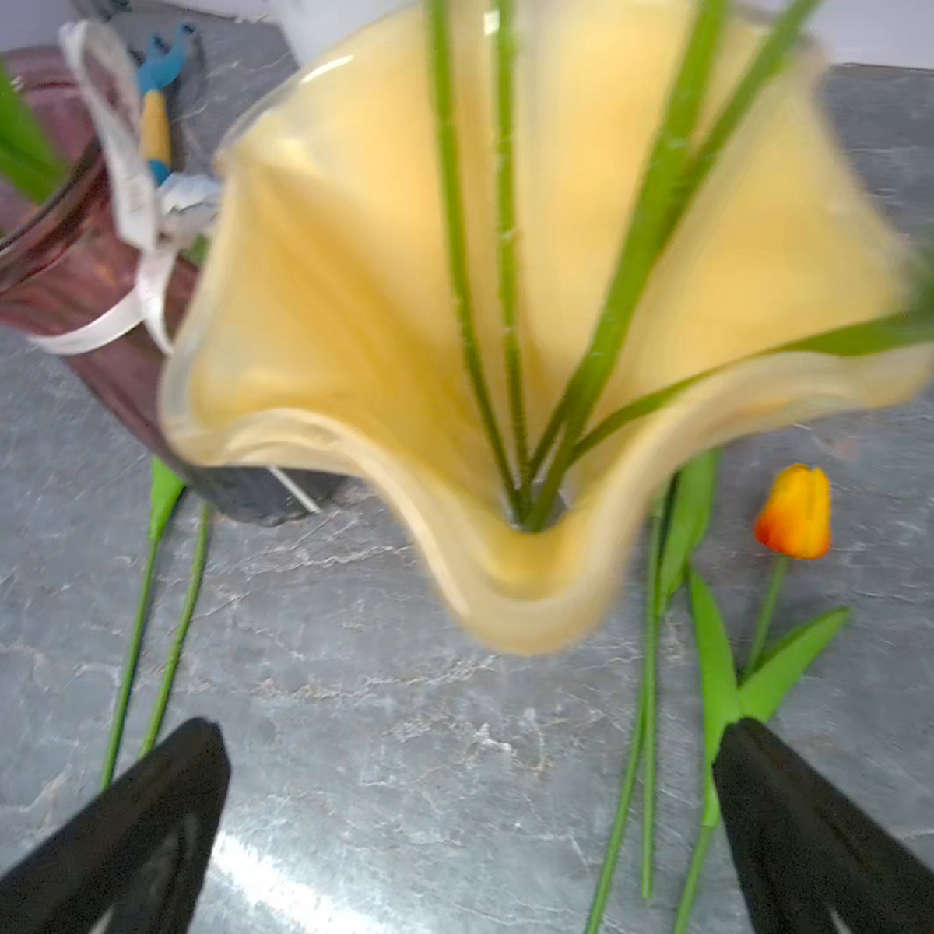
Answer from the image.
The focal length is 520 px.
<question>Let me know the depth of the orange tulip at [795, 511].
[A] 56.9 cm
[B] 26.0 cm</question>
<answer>B</answer>
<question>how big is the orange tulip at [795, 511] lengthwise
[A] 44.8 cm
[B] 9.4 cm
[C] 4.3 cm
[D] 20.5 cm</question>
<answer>C</answer>
